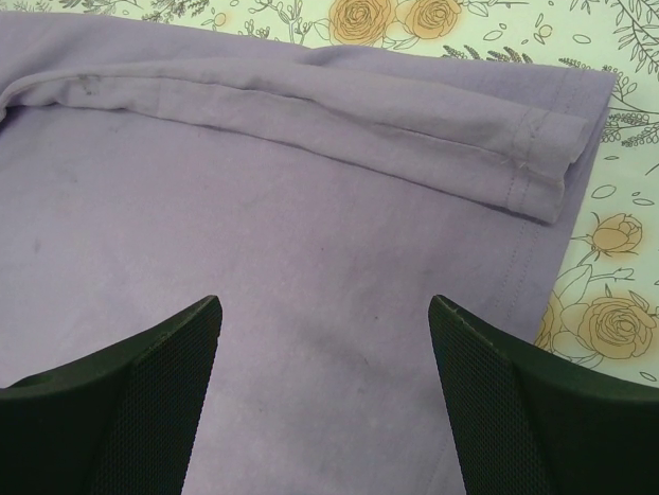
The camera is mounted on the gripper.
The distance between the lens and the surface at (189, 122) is 26.3 centimeters.
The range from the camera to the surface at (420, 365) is 20.2 centimeters.
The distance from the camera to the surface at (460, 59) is 20.8 centimeters.
